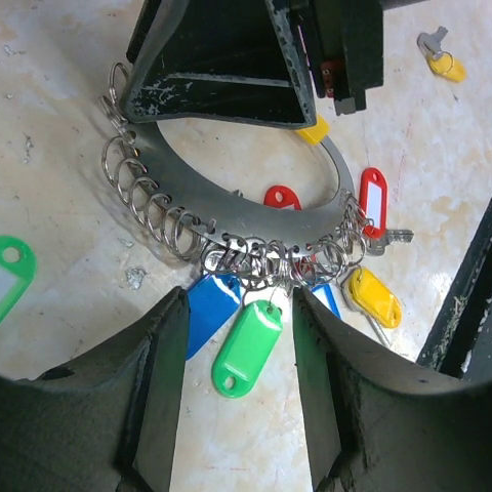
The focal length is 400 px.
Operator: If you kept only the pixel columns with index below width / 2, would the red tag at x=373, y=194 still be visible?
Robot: no
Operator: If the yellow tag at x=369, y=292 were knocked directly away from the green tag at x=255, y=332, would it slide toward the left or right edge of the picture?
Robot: right
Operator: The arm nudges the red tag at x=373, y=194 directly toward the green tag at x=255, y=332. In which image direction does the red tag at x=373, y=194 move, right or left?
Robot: left
